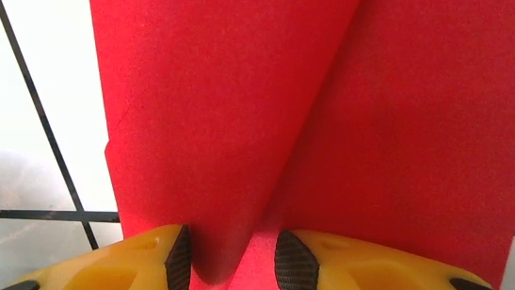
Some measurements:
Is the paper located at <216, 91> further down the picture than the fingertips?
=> No.
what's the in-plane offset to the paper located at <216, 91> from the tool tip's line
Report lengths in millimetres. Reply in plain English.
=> Shift it 6 mm left and 38 mm up.
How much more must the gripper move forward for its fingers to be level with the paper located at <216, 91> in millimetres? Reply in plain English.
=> About 7 mm, forward only.
